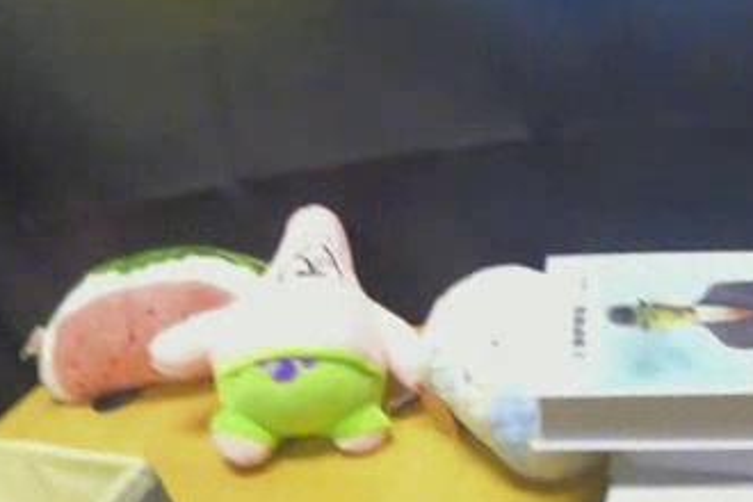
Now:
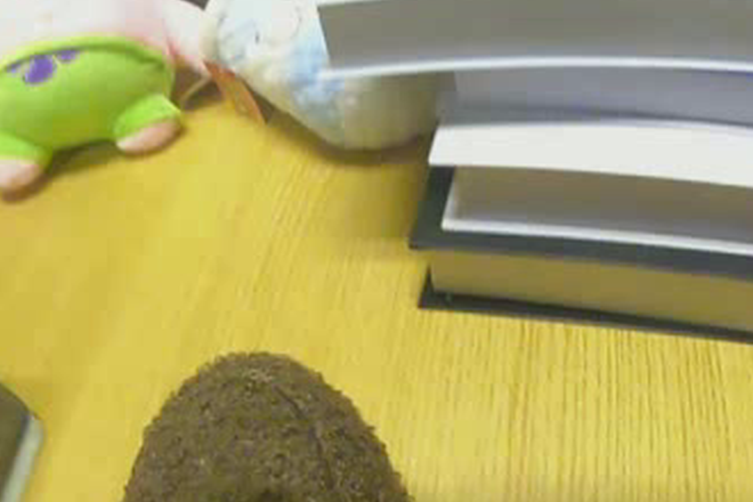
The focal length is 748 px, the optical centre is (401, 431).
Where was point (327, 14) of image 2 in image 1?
[544, 404]
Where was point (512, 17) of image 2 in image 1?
[674, 413]
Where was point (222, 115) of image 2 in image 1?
[422, 427]
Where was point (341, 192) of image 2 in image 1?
out of view
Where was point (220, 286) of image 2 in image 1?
out of view
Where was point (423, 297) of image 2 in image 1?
out of view
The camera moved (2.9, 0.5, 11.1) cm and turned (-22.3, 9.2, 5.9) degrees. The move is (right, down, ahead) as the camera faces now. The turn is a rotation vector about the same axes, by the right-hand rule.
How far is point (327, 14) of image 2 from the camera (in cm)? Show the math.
Match in image 1: (544, 404)
Lens distortion: too large to triangulate
Depth by eye ≈ 21.1 cm
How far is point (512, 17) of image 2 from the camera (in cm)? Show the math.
Match in image 1: (674, 413)
Lens distortion: too large to triangulate
Depth by eye ≈ 20.8 cm
